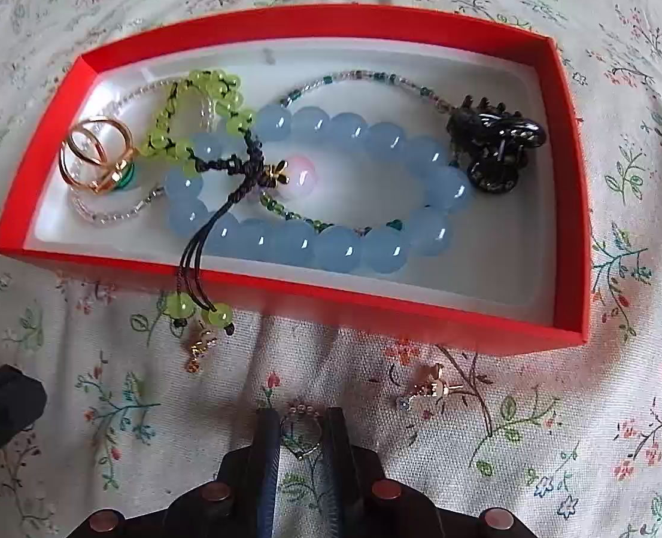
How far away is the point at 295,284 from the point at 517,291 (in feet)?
0.170

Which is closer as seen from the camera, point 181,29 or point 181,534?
point 181,534

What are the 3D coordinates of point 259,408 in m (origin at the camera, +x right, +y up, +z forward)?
(-0.025, -0.049, 0.122)

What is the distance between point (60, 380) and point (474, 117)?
188mm

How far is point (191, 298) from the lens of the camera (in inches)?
3.03

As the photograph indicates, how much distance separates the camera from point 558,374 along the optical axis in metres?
0.108

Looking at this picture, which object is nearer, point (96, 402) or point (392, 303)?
point (392, 303)

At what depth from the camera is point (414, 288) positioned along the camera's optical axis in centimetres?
8.2

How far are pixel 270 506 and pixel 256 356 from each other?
63 mm

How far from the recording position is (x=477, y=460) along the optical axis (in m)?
0.102

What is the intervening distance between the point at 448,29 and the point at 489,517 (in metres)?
0.132

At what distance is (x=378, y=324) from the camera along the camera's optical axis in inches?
3.71

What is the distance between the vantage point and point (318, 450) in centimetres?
11.7

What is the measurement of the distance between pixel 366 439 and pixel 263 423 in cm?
3.5

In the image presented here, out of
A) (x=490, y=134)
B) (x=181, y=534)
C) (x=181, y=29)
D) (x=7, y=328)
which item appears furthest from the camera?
(x=7, y=328)

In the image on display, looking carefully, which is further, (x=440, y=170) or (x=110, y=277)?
(x=110, y=277)

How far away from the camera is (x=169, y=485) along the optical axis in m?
0.114

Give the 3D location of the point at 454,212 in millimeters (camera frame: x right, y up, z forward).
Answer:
(30, 15, 87)

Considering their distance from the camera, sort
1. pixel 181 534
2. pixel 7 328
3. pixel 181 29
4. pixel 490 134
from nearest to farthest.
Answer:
pixel 181 534 < pixel 490 134 < pixel 181 29 < pixel 7 328

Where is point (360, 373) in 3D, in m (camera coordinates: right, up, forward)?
(0.010, -0.035, 0.120)

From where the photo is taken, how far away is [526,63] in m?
0.093

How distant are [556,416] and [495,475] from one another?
0.096 feet

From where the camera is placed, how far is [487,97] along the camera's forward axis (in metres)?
0.096
